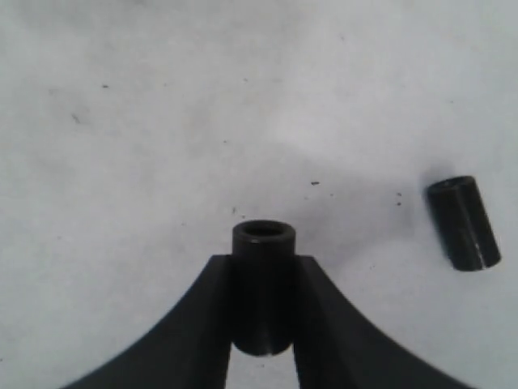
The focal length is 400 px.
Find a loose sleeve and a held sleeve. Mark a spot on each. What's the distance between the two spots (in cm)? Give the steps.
Loose sleeve: pixel (463, 224), depth ~ 16.7 cm
Held sleeve: pixel (264, 243), depth ~ 10.5 cm
Gap in the image plane ~ 8.3 cm
Depth gap = 16.7 - 10.5 = 6.2 cm
Straight-line distance = sqrt(gap in the image plane**2 + depth gap**2) = sqrt(8.3**2 + 6.2**2) = 10.4 cm
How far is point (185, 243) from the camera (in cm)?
15.5
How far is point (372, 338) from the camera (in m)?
0.075
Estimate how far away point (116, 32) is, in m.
0.152
